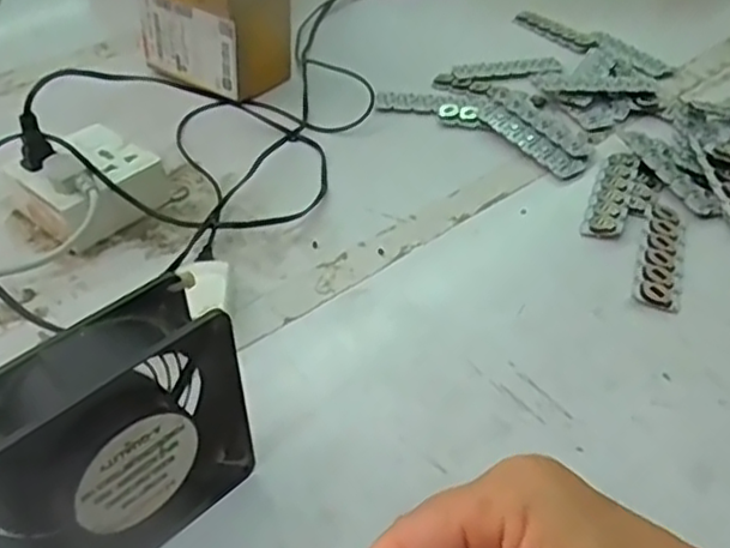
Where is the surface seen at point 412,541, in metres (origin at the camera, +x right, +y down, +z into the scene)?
(0.015, 0.083, 0.236)

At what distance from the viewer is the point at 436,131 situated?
2.148 ft

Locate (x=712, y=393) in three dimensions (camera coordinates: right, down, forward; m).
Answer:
(0.200, 0.069, 0.435)

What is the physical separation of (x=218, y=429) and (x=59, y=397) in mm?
96

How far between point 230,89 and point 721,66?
48.2cm

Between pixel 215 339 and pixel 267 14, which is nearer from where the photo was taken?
pixel 215 339

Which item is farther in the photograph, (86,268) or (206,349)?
(86,268)

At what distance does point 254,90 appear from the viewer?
2.297 ft

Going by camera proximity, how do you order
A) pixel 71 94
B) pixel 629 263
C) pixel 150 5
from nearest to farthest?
pixel 629 263
pixel 71 94
pixel 150 5

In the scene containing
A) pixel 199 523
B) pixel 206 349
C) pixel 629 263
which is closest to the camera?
pixel 206 349

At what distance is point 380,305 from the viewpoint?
0.49 m

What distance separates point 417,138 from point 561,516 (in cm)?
46.5

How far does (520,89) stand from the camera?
2.295 ft

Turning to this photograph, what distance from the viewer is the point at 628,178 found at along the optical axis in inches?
23.09

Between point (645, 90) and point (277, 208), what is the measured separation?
35.6 centimetres

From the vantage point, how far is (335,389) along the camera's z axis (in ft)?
1.42

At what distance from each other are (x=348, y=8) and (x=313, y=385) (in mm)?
543

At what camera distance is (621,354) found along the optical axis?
46.0 cm

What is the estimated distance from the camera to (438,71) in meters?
0.74

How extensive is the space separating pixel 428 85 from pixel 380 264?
26.5 centimetres

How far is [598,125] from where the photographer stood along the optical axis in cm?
65.9

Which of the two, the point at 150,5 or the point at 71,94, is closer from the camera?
the point at 71,94

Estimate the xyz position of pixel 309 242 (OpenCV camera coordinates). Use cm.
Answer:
(-4.0, -2.3, 54.3)
